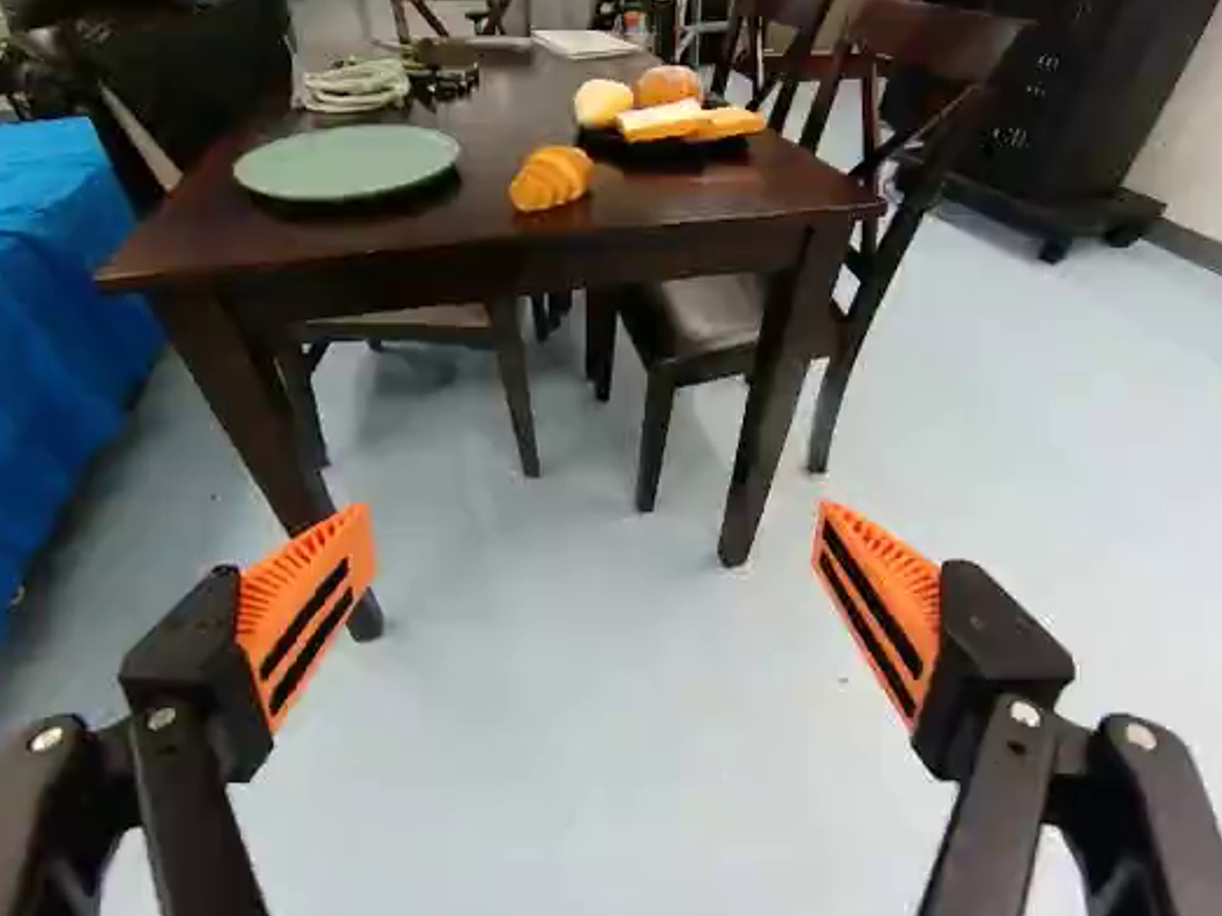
[request] Determine the physical width of the croissant.
[a] 2.6in [b] 1.5in
[reply] a
[request] The black plate located at <627, 146> or the croissant: which one is farther away from the camera?
[a] the croissant [b] the black plate
[reply] b
[request] depth of the dark table
[a] 12.5in [b] 7.2in [c] 38.3in [d] 21.9in
[reply] d
[request] From this vantage point, how far off is the empty green plate located at <349, 164>?
[a] 8.4in [b] 26.5in [c] 12.4in [d] 18.1in
[reply] b
